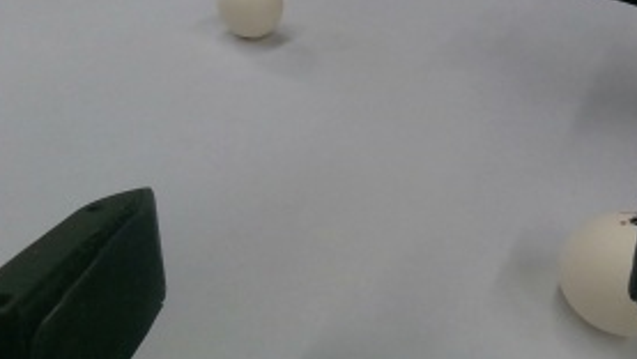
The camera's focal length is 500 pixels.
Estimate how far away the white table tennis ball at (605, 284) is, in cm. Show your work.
Real size ≈ 3.5 cm
Endpoints: (593, 222), (615, 335)
Apparent size = √((615 − 593)² + (335 − 222)²) = 115 px
Depth = focal length × real size ÷ apparent size = 500 × 3.5 ÷ 115 = 15.2 cm
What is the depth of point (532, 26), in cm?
38.0
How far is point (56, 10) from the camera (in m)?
0.318
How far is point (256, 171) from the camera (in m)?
0.217
